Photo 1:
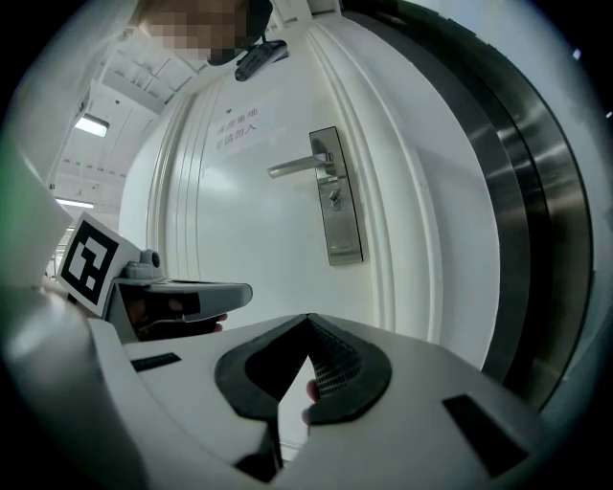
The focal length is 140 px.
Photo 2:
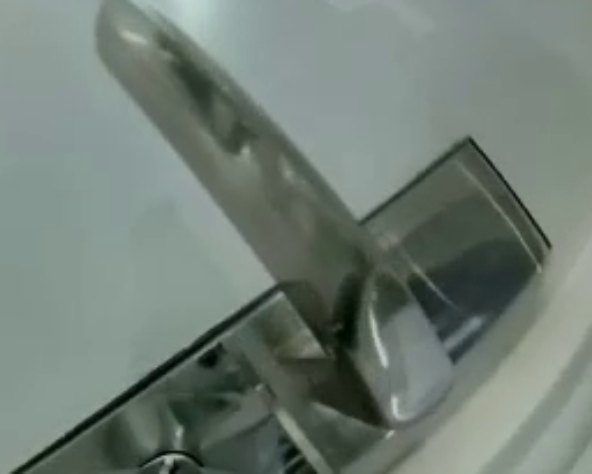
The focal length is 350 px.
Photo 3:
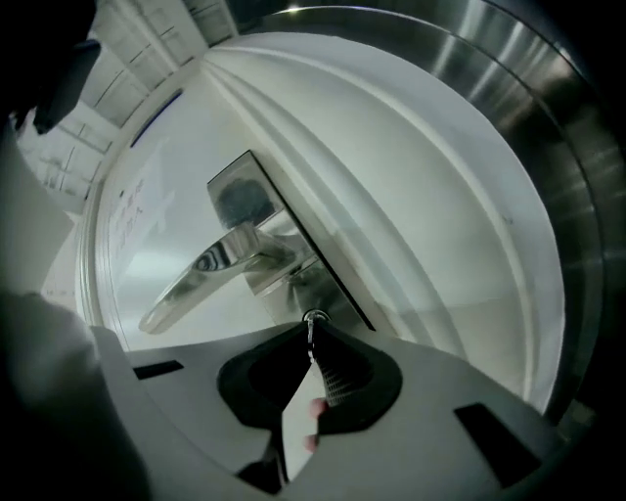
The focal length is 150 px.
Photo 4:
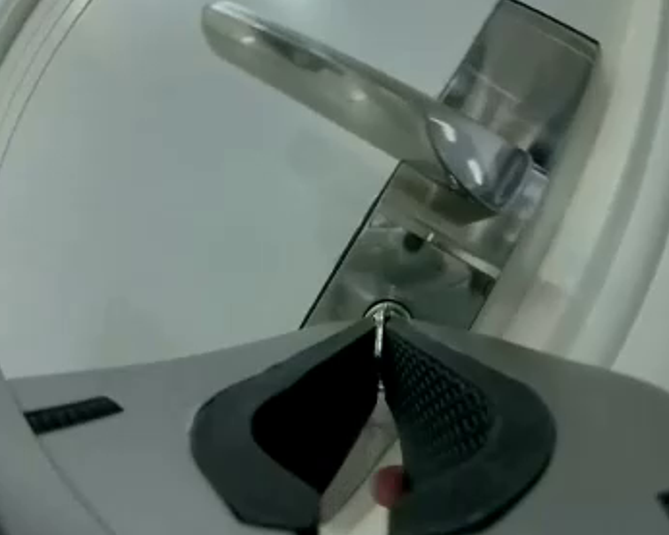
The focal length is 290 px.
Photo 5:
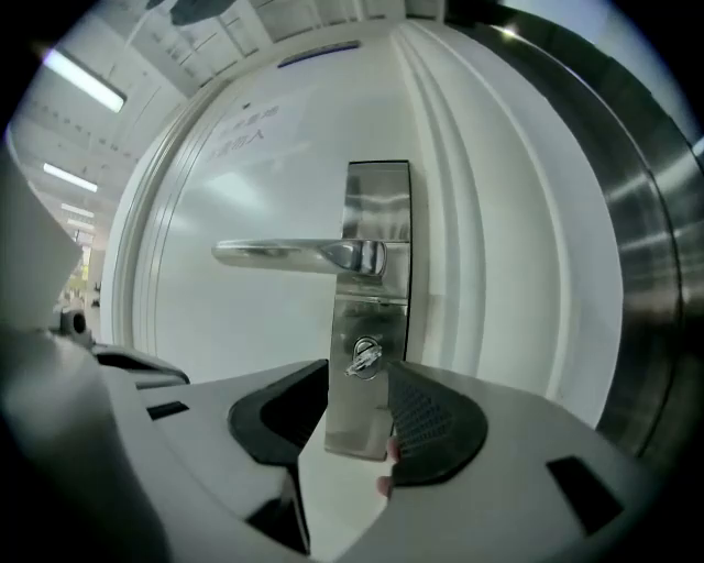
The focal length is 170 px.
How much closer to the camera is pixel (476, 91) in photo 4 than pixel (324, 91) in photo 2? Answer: 4.9 centimetres
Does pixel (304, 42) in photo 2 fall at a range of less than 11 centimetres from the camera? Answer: no
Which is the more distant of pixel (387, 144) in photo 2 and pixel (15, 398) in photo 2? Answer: pixel (387, 144) in photo 2
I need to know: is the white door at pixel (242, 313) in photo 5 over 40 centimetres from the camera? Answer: no
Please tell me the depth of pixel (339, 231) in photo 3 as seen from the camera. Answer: 14.5 centimetres
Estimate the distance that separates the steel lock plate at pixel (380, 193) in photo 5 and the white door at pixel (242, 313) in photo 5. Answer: 22.8 centimetres
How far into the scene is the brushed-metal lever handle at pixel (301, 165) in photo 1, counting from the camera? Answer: 25.8 centimetres
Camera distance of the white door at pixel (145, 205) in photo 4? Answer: 19.1 centimetres
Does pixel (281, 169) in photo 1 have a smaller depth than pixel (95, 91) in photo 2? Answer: no
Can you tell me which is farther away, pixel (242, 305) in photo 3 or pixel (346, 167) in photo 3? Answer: pixel (242, 305) in photo 3
